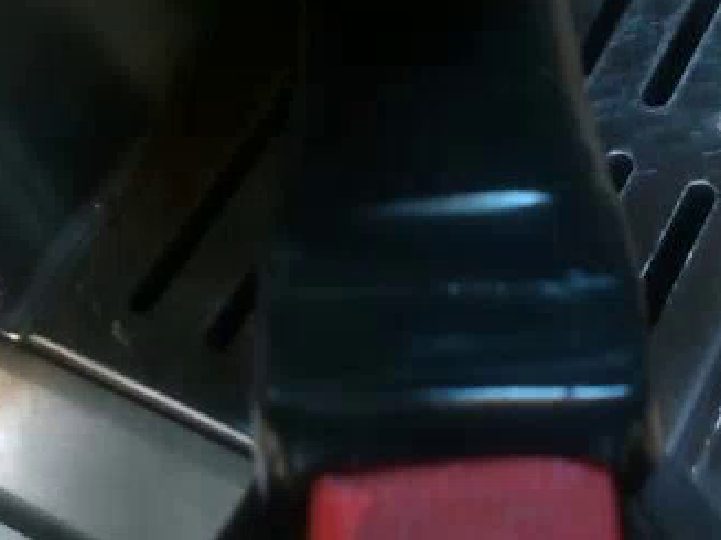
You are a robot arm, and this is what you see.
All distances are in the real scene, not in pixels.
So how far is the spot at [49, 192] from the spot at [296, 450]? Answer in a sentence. Taking depth into account, the spot at [49, 192] and the spot at [296, 450] are 16.3 centimetres apart.
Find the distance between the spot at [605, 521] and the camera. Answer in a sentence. From where the picture was taken, the spot at [605, 521] is about 8.4 centimetres away.
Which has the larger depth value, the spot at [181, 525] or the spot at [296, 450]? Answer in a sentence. Comparing the spot at [296, 450] and the spot at [181, 525], the more distant object is the spot at [181, 525].
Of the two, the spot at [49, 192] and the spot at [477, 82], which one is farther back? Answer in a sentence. When the spot at [49, 192] and the spot at [477, 82] are compared by camera distance, the farther is the spot at [49, 192].
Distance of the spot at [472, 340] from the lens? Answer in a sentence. The camera is separated from the spot at [472, 340] by 8.6 centimetres.
